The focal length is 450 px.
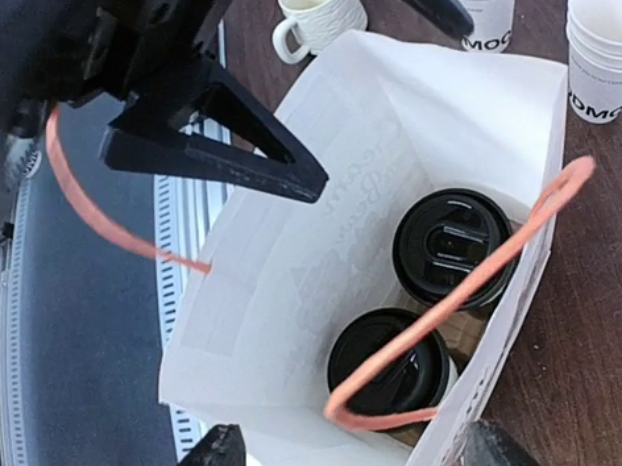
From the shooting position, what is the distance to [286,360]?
273 millimetres

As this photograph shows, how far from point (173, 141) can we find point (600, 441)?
41.0 cm

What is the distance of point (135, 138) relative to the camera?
13.4cm

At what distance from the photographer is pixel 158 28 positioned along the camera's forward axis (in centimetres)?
13.5

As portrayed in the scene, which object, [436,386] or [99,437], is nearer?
[436,386]

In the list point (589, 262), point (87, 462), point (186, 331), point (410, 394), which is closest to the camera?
point (186, 331)

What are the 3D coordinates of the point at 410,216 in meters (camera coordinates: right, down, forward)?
(0.070, -0.011, 0.311)

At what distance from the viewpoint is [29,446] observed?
0.56 m

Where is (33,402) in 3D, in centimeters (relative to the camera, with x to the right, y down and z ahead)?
(-44.0, 26.8, 58.0)

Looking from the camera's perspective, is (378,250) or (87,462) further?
(87,462)

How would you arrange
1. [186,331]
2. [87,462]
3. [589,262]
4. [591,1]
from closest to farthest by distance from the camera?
[186,331]
[591,1]
[589,262]
[87,462]

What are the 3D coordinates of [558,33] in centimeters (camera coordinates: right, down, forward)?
(29.7, -24.1, 44.5)

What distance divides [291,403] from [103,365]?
377 millimetres

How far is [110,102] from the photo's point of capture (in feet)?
2.36

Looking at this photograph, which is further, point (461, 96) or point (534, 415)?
point (534, 415)

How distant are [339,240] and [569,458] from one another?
29.2 centimetres

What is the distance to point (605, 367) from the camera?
13.01 inches

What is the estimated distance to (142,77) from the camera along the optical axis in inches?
5.86

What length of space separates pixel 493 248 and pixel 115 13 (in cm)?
25.6

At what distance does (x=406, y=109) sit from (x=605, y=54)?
0.20 metres

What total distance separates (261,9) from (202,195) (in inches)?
12.69

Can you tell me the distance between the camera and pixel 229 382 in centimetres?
23.4

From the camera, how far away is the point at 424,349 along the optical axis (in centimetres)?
28.1
